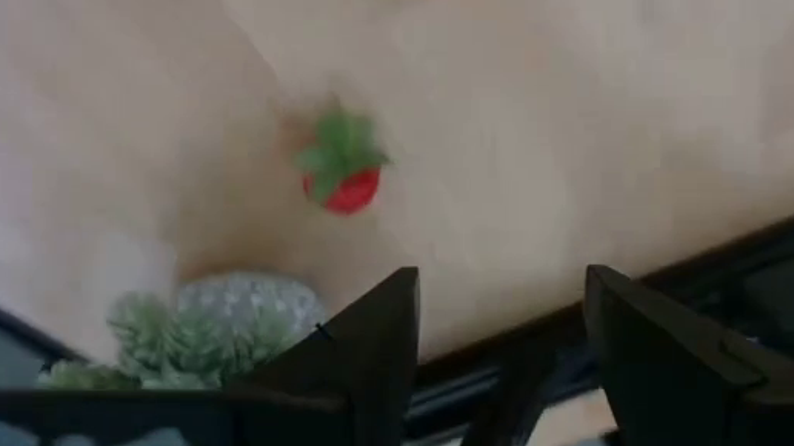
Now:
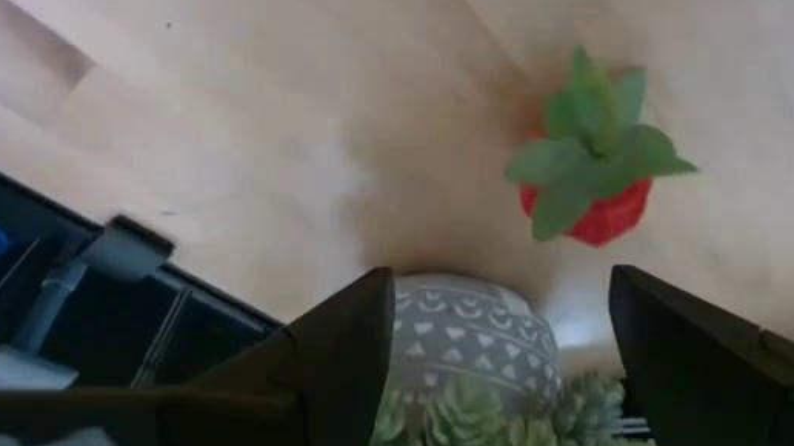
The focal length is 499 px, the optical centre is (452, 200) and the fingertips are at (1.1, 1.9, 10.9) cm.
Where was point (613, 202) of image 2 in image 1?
[353, 184]
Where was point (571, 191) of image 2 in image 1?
[331, 175]
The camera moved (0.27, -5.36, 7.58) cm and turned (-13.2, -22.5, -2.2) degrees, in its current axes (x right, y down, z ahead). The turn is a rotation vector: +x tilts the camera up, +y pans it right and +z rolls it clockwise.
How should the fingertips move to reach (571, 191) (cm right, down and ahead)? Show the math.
In image 1: (331, 175)
Lens distortion: small
Without the rotation = (331, 175) rotated by (13.2, 22.5, 2.2) degrees = (533, 55)
Shift in y = 55 - 191 = -136 px
Pixels from centre = 55 - 200 = -145 px
Depth = (focal length * move down - pixels from centre * move ahead) / shift = (499 * (-5.36) - (-145) * 7.58) / (-136) = (-2674.64 - (-1099.1)) / (-136) = -1575.54 / (-136) = 11.6 cm
Right of the camera = (x - centre x) * depth / focal length = (571 - 452) * 11.6 / 499 = 2.8 cm
Down from the camera = (y - centre y) * depth / focal length = (191 - 200) * 11.6 / 499 = -0.2 cm
From the fingertips = (right, down, depth) - fingertips = (2.8, -0.2, 11.6) - (1.1, 1.9, 10.9) = (1.7, -2.1, 0.7) cm
Between the fingers? maybe
